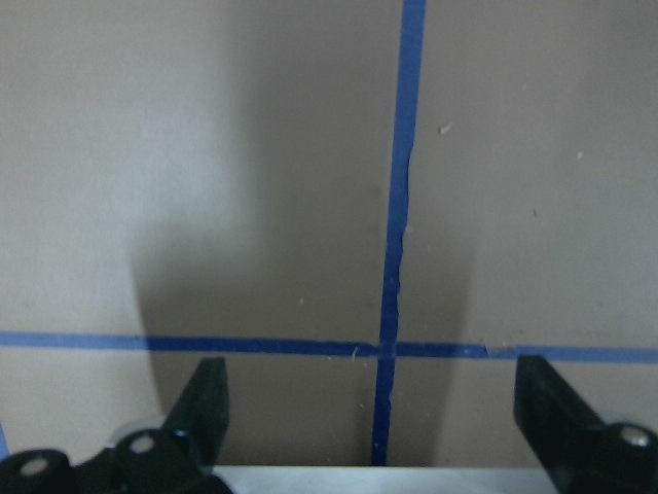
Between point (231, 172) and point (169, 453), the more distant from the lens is point (231, 172).
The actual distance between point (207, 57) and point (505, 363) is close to 22 cm.
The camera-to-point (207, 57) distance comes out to 22 cm.
